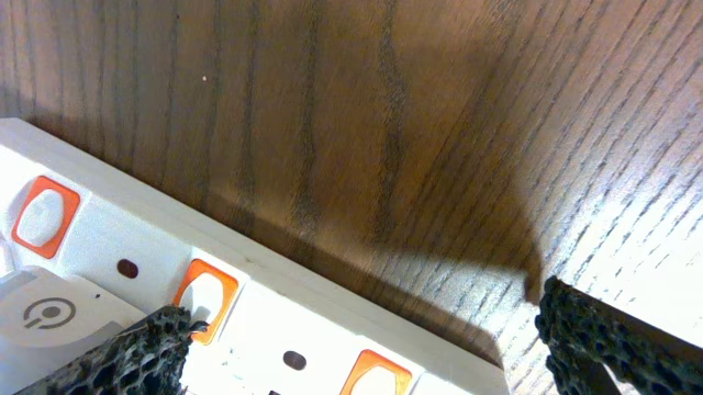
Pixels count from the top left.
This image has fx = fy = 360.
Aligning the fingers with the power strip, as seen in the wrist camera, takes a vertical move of 0.009 m down.
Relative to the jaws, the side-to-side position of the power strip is 0.014 m to the left.
